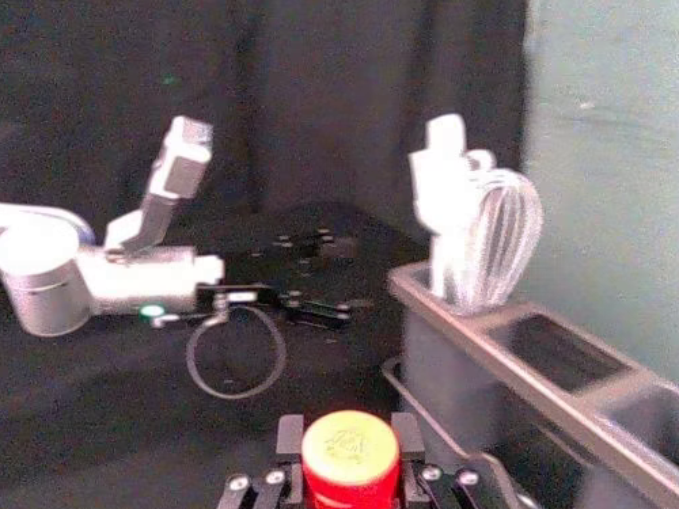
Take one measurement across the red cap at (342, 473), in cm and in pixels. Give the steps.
Physical size ≈ 2.2 cm
Edge pixels: (304, 473), (398, 473)
Size in pixels = 398 - 304 = 94 px
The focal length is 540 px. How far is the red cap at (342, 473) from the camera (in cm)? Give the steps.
Distance from the camera = focal length * physical size / size in pixels = 540 * 2.2 / 94 = 12.6 cm
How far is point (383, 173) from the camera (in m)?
0.974
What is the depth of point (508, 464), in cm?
41.7
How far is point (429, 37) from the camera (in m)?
0.889
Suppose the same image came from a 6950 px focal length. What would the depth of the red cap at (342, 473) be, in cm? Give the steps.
Distance from the camera = focal length * physical size / size in pixels = 6950 * 2.2 / 94 = 162.7 cm
